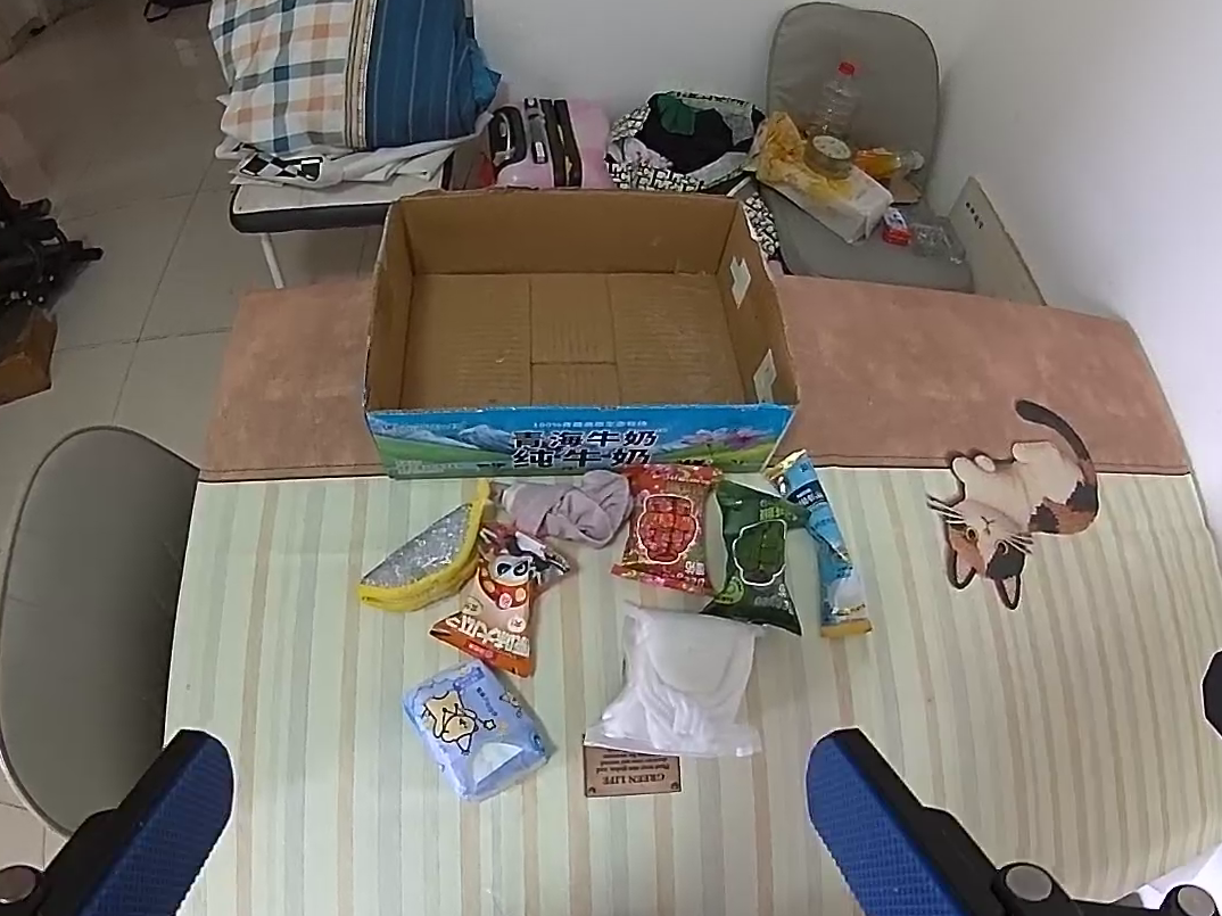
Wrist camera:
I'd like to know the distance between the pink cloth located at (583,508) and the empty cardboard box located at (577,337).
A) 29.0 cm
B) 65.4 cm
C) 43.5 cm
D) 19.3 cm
D) 19.3 cm

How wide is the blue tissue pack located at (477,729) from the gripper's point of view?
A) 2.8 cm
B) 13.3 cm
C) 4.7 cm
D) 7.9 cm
D) 7.9 cm

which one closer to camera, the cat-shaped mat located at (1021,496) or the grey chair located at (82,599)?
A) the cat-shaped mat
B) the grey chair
B) the grey chair

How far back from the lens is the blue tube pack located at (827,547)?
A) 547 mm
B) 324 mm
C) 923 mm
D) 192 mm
A) 547 mm

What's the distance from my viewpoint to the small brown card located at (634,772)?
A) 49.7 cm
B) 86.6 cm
A) 49.7 cm

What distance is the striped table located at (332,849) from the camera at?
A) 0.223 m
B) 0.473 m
B) 0.473 m

